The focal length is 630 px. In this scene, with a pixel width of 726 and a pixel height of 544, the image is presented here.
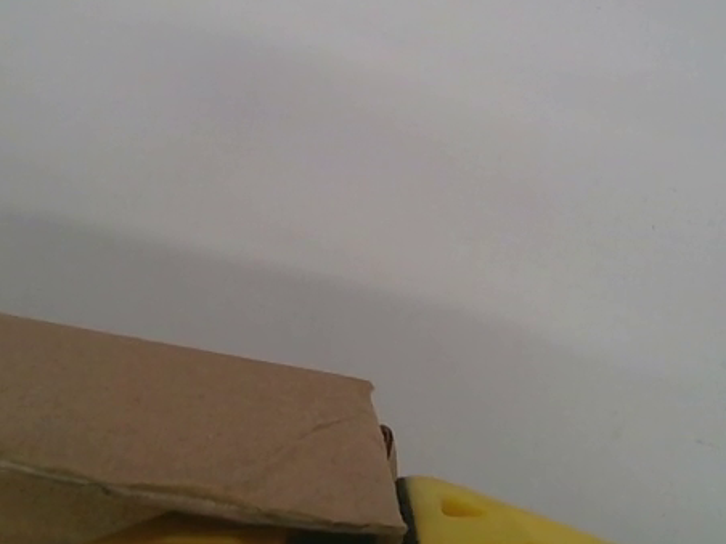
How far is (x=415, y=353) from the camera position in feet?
0.722

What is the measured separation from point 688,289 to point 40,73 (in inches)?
11.04

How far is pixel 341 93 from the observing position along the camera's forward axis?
0.275 m

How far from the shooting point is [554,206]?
25.7cm

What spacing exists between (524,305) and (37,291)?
17.5 centimetres

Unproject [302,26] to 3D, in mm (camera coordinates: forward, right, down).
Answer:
(293, -28, -115)

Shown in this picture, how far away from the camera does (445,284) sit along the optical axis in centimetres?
23.5

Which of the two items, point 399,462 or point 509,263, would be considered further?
point 509,263

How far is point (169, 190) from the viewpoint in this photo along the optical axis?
0.242 m

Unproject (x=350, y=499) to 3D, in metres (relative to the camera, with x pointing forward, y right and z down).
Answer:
(0.074, -0.001, 0.027)

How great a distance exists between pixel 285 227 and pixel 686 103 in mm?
198

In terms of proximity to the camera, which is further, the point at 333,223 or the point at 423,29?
the point at 423,29

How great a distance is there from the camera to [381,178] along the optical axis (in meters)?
0.255

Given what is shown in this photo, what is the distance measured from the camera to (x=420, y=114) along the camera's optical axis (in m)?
0.274

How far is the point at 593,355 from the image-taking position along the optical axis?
0.227m

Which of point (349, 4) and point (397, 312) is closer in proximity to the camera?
point (397, 312)

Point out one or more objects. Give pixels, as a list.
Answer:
- box [69,405]

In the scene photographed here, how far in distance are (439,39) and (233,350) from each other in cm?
17.9
